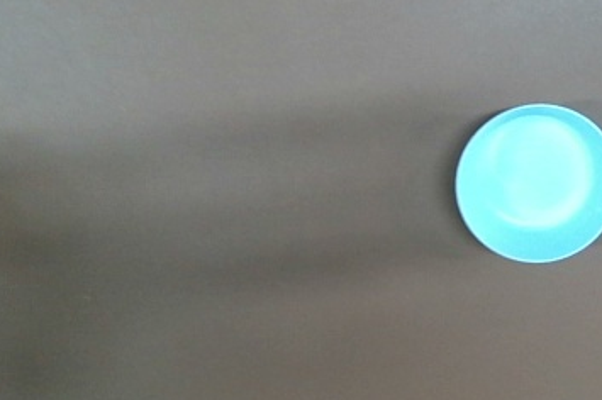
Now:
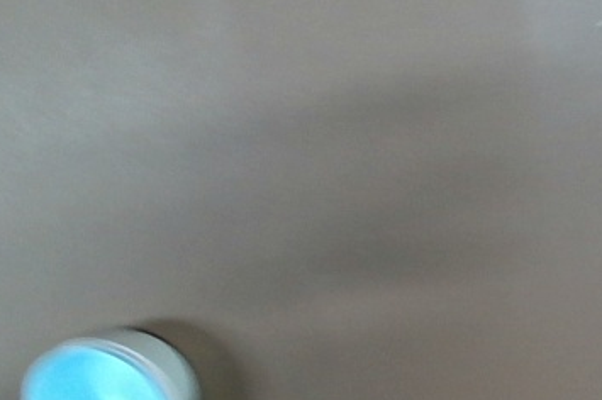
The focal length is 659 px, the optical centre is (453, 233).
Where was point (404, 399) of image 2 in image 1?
[163, 254]
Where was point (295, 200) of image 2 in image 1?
[55, 51]
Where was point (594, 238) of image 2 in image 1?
[332, 101]
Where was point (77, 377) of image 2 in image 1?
out of view
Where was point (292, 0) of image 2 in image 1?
out of view
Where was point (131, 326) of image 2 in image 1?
out of view
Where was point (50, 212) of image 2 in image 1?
out of view
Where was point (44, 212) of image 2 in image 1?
out of view
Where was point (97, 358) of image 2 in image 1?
out of view
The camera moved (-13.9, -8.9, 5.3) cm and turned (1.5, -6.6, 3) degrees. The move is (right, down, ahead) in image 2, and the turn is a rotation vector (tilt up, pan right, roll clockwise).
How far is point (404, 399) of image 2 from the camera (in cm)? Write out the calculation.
In image 1: (163, 254)
Lens distortion: small
Corrected for the turn = (163, 254) rotated by (-1.5, 6.6, -3) degrees = (251, 283)
Parallax in x = 251 - 404 = -153 px
Pixels from centre = 251 - 453 = -202 px
Depth = (focal length * move right - pixels from centre * move ahead) / parallax = (659 * (-13.9) - (-202) * 5.3) / (-153) = (-9160.1 - (-1070.6)) / (-153) = -8089.5 / (-153) = 52.9 cm
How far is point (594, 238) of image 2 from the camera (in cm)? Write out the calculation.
In image 1: (332, 101)
Lens distortion: small
Corrected for the turn = (332, 101) rotated by (-1.5, 6.6, -3) degrees = (403, 125)
Parallax in x = 403 - 594 = -191 px
Pixels from centre = 403 - 453 = -50 px
Depth = (focal length * move right - pixels from centre * move ahead) / parallax = (659 * (-13.9) - (-50) * 5.3) / (-191) = (-9160.1 - (-265)) / (-191) = -8895.1 / (-191) = 46.6 cm
